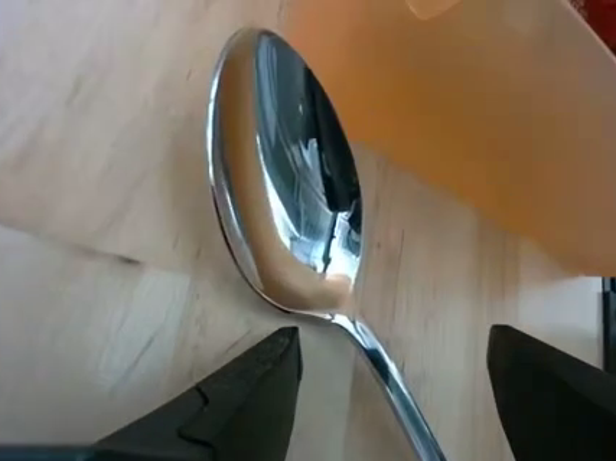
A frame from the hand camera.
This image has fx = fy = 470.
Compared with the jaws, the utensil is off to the left.
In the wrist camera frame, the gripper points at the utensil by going up.
